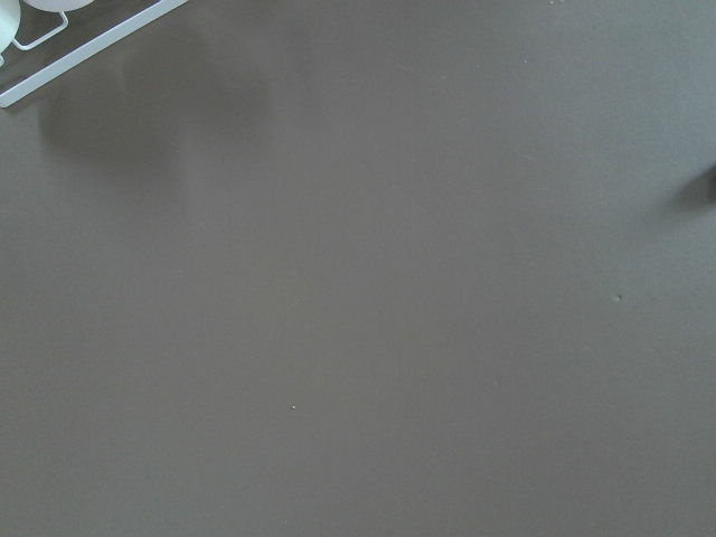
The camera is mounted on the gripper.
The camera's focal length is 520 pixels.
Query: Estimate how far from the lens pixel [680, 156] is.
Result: 45.4 centimetres
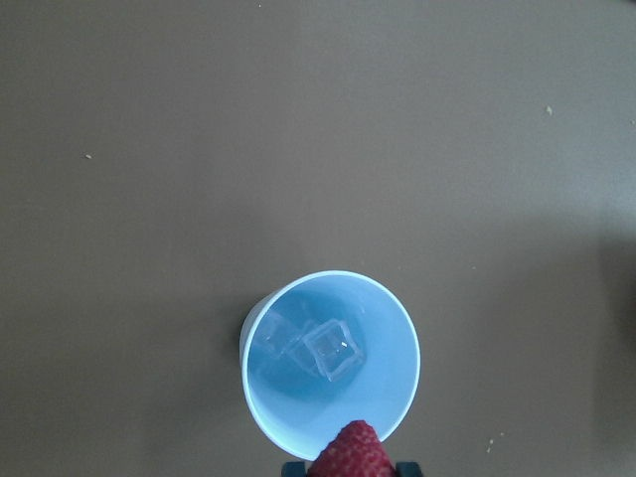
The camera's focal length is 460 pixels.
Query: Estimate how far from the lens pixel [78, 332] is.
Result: 23.8 centimetres
